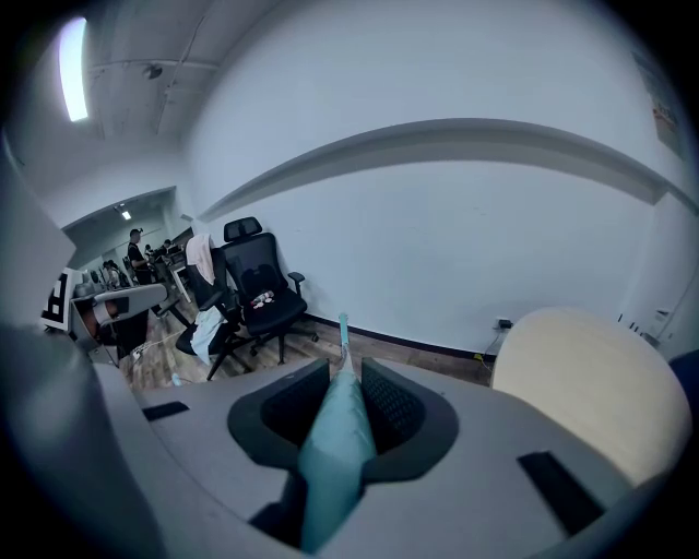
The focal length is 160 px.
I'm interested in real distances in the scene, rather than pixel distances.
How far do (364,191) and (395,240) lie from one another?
1.160 ft

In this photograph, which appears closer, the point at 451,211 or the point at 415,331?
the point at 451,211

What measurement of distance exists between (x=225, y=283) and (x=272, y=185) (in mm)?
923

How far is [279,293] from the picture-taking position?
59.33 inches

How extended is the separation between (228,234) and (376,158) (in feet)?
4.30

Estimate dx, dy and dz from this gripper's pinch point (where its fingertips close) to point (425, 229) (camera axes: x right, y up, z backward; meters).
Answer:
(0.437, 0.321, -0.750)

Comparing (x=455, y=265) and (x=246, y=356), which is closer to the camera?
(x=455, y=265)

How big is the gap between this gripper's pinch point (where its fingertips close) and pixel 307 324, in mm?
1744

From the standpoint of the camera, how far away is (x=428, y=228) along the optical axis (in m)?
0.85

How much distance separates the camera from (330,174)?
96.0cm

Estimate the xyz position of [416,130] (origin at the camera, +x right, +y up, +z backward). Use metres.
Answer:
(0.329, 0.712, -0.606)

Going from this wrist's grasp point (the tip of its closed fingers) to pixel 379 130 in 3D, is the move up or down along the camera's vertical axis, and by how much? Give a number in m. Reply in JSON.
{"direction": "up", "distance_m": 0.754}

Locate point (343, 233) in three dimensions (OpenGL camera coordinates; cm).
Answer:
(-3.5, 30.9, -111.8)

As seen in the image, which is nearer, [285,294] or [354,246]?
[354,246]

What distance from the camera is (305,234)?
1.28 m

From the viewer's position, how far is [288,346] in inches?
57.43

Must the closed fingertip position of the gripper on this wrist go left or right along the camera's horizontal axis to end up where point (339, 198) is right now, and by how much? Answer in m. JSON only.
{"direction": "left", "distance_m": 0.054}

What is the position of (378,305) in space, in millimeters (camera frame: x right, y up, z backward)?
(231, -214, -1255)

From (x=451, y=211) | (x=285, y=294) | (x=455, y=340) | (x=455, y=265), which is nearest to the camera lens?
(x=451, y=211)

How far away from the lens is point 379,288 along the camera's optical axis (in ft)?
3.89

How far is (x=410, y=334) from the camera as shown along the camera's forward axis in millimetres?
1240

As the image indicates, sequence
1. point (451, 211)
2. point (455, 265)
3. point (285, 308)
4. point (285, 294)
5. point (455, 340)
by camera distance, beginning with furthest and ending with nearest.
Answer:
1. point (285, 294)
2. point (285, 308)
3. point (455, 340)
4. point (455, 265)
5. point (451, 211)

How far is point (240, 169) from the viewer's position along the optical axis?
1.11 m

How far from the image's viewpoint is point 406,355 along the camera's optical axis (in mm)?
1220

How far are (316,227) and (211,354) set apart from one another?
4.022 feet

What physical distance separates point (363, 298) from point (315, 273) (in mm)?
478

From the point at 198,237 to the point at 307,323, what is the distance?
4.417 feet
